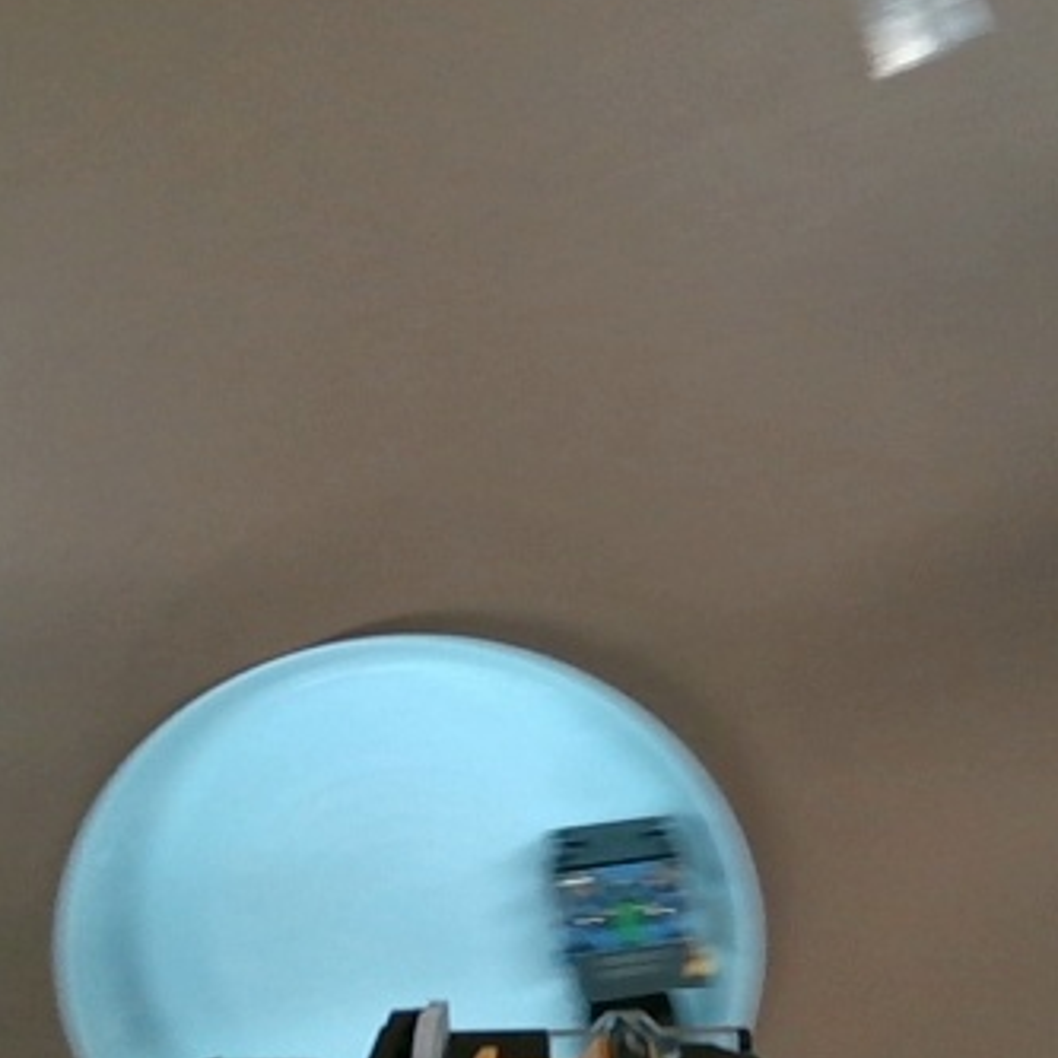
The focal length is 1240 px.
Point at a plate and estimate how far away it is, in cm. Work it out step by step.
Position in the image: (284, 853)
Edges: (54, 908), (731, 815)
Apparent size = √((731 - 54)² + (908 - 815)²) = 683 px
Real size ≈ 17.6 cm
Depth = focal length × real size / apparent size = 1240 × 17.6 / 683 = 32.0 cm
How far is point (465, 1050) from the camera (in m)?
0.14
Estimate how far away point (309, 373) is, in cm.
30.5
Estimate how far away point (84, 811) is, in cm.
32.9
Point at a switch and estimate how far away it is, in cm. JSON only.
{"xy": [624, 897], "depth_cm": 31.7}
